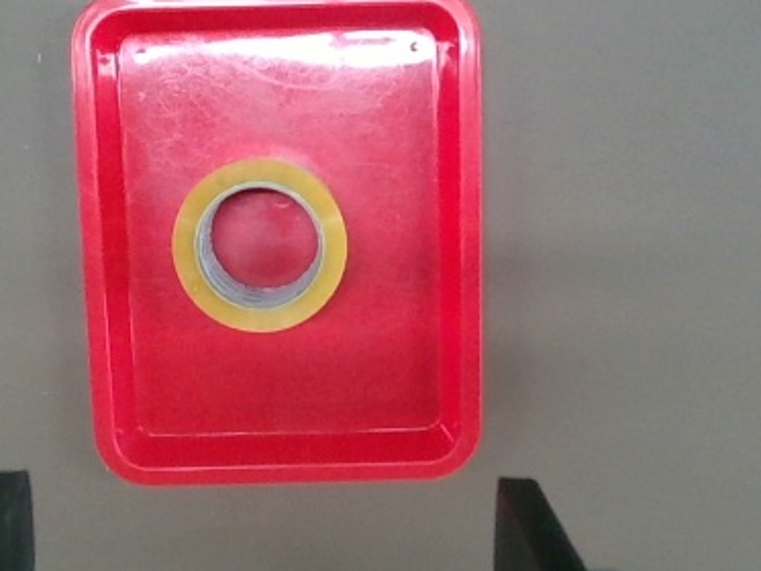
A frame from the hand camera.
the tray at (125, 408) less than 17 cm from the end effector fingertips
Answer: no
Where's the tape relative to the claw, left or right?
Answer: left
